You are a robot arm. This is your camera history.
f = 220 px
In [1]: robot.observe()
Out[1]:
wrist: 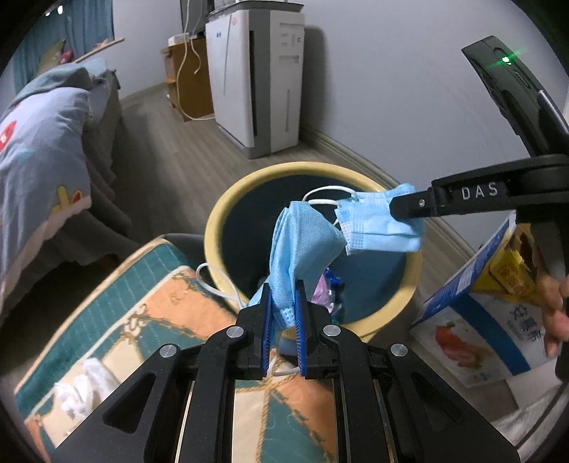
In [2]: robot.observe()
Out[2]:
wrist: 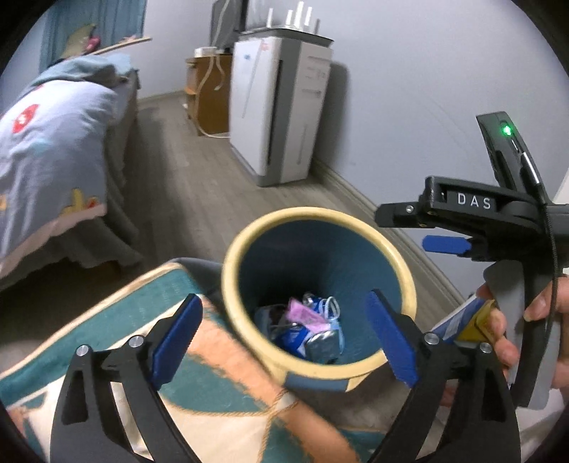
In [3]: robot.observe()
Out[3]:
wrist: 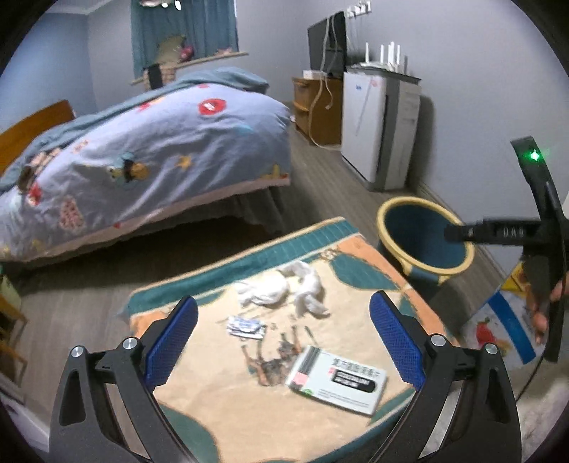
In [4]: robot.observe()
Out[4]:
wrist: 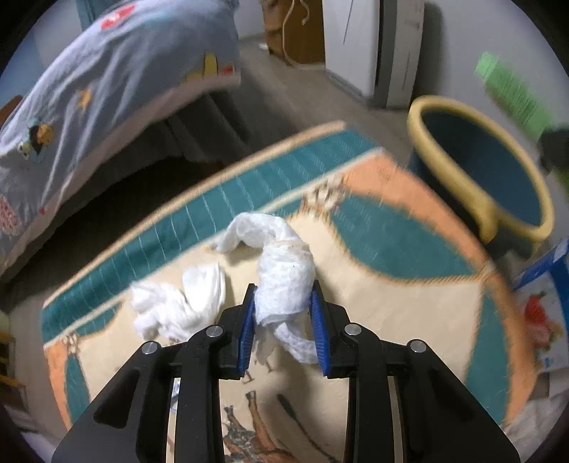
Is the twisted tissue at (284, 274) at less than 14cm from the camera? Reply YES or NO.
YES
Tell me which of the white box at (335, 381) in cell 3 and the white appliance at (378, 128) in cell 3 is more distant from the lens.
I'd go with the white appliance.
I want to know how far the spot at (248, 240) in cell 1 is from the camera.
Somewhere near 33.0cm.
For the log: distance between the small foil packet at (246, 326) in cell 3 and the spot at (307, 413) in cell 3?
That's roughly 16.8cm.
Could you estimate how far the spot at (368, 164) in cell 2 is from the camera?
Approximately 69.3cm.
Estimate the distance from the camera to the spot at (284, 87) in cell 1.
The depth is 63.6cm.
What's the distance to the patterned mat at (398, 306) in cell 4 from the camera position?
Its depth is about 13.6cm.
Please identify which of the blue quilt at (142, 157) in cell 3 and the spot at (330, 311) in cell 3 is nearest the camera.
The spot at (330, 311) in cell 3, I think.
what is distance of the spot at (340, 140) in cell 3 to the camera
144.7cm from the camera.
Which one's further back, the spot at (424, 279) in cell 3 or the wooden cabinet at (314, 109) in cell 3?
I think the wooden cabinet at (314, 109) in cell 3.
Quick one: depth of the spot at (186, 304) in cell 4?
Looks like 14.1cm.
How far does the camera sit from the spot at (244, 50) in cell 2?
Approximately 59.5cm.
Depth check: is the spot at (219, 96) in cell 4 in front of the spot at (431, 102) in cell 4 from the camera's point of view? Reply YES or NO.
NO
